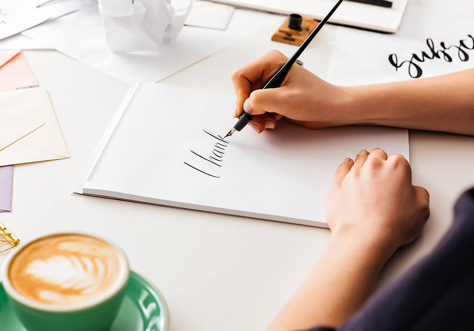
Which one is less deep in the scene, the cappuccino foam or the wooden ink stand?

the cappuccino foam

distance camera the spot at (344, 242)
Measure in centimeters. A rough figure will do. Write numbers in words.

fifty-one centimetres

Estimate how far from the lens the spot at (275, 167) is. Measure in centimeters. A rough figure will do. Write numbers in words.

fifty-nine centimetres

